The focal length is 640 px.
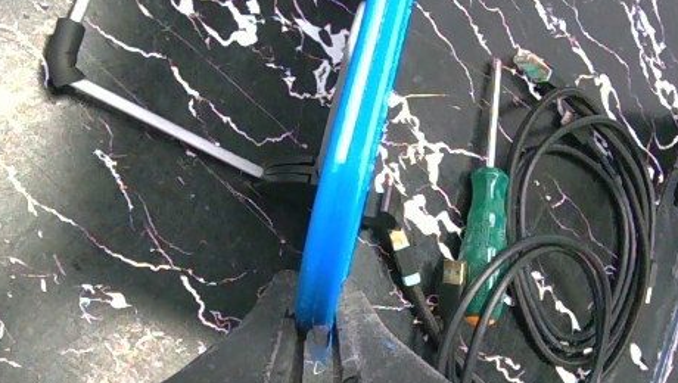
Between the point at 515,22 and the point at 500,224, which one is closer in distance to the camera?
the point at 500,224

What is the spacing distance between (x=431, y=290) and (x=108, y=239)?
0.571 ft

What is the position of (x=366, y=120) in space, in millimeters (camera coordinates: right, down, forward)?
(4, -11, 102)

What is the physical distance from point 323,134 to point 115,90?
0.102 meters

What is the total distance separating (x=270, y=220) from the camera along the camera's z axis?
0.293m

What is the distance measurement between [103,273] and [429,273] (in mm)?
173

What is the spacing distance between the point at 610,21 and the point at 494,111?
0.532ft

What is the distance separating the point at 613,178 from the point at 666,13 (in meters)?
0.177

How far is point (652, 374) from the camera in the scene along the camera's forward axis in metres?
0.463

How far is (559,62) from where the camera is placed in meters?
0.434

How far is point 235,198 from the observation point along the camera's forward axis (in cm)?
28.4

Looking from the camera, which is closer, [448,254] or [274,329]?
[274,329]

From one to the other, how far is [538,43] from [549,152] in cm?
7.3

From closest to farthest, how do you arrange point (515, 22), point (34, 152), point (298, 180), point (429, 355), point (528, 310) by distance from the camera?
point (34, 152)
point (298, 180)
point (429, 355)
point (528, 310)
point (515, 22)

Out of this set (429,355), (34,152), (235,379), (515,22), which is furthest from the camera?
(515,22)

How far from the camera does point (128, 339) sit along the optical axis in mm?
250

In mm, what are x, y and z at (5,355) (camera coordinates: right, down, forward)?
(-120, 59, 224)

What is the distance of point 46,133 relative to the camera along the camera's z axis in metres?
0.241

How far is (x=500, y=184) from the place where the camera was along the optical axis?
1.179 ft

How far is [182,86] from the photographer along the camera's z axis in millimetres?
275

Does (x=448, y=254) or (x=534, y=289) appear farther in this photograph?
(x=534, y=289)

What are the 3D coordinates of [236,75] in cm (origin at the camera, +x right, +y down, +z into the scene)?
(-4.7, -5.3, 29.2)

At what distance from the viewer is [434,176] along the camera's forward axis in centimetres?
35.6
